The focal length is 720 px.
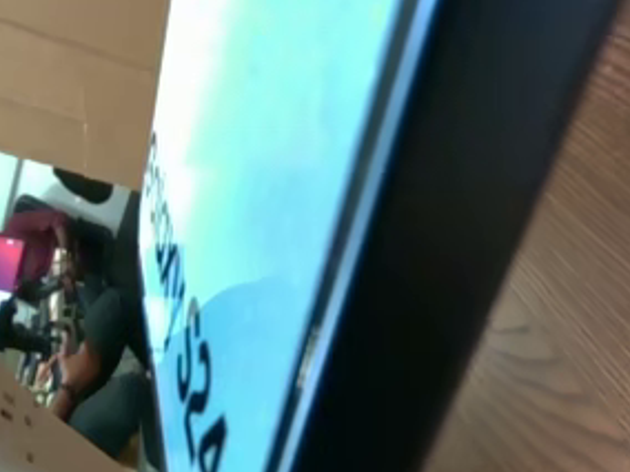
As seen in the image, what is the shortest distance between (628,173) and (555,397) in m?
0.127

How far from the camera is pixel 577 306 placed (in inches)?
16.81

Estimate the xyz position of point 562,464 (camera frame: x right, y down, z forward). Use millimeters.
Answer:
(130, 123, 406)

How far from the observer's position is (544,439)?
421 millimetres

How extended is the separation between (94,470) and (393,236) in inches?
14.07

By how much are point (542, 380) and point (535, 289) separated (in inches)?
2.22

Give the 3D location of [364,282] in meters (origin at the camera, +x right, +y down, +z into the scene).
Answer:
(0.002, 0.002, 0.038)

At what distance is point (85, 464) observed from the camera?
0.350 m

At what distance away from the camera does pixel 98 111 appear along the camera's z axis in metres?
0.863

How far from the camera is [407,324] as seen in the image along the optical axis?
0.039 meters

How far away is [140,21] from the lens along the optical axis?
83.7 cm

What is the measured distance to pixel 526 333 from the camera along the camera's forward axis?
0.456 metres

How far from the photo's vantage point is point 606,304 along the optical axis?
41.1 centimetres

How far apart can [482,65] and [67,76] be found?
880 millimetres

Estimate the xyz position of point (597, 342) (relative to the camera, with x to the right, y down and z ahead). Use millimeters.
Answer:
(146, 57, 408)

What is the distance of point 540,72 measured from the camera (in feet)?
0.116
